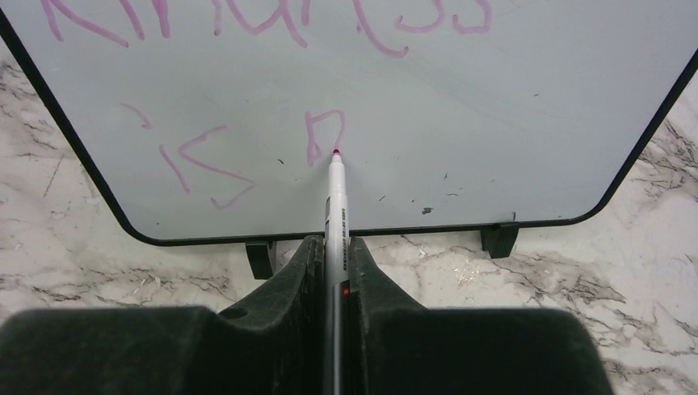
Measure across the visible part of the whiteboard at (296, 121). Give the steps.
Physical size: about 29.7 cm
Opposite edges: (58, 121), (658, 121)
Size in pixels = 658 - 58 = 600 px
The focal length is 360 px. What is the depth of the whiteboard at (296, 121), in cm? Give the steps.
Distance from the camera = focal length * physical size / size in pixels = 360 * 29.7 / 600 = 17.8 cm
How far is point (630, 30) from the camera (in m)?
0.15
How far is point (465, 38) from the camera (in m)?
0.15
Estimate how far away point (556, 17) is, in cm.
14.8
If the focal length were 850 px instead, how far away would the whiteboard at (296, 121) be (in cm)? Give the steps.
Distance from the camera = focal length * physical size / size in pixels = 850 * 29.7 / 600 = 42.1 cm
